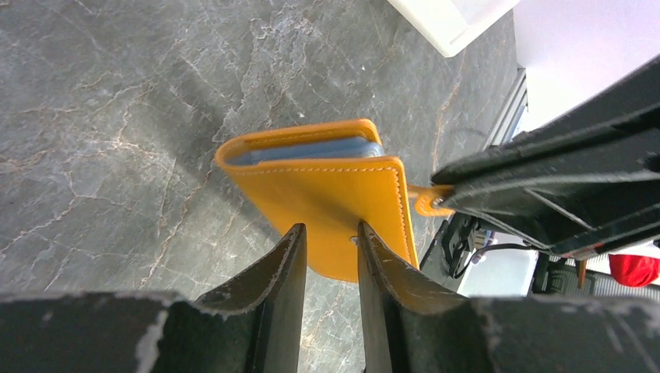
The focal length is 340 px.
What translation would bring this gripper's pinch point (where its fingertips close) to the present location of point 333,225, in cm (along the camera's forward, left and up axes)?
(0.4, -0.1, 0.1)

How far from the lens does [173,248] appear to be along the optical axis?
0.156 metres

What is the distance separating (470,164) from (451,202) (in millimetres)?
18

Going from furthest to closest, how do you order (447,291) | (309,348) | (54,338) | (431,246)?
(431,246) → (309,348) → (447,291) → (54,338)

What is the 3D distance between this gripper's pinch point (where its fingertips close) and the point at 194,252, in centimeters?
7.1

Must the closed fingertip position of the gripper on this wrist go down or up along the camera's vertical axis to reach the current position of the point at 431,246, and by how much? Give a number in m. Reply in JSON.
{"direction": "down", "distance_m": 0.049}

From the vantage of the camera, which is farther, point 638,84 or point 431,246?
point 431,246

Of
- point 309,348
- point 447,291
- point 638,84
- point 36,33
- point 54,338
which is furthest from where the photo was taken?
point 309,348

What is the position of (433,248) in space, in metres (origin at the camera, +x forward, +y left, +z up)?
(0.382, -0.111, -0.069)

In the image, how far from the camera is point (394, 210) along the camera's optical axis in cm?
13.5

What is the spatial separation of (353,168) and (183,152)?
8.4cm

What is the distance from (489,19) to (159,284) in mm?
306

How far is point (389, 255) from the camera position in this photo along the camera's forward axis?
0.337 ft

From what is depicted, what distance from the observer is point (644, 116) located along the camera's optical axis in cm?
13.4

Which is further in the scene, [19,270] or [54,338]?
[19,270]

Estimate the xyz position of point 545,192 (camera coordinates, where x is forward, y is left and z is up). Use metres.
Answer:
(0.152, -0.095, -0.002)

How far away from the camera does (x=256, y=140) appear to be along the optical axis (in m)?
0.138

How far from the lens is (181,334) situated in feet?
0.113

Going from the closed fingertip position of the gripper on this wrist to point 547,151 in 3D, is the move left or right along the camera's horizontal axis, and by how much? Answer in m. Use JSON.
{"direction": "right", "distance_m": 0.091}

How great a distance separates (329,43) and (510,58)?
16.95 inches

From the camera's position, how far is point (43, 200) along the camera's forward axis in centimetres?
11.9

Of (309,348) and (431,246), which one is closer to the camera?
(309,348)

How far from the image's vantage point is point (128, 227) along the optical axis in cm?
14.1

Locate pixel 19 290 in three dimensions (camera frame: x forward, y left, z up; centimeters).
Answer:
(11.7, 11.1, -3.6)

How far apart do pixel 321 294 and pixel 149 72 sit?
0.575 feet

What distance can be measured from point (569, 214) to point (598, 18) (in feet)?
1.687

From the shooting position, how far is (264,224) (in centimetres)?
19.5
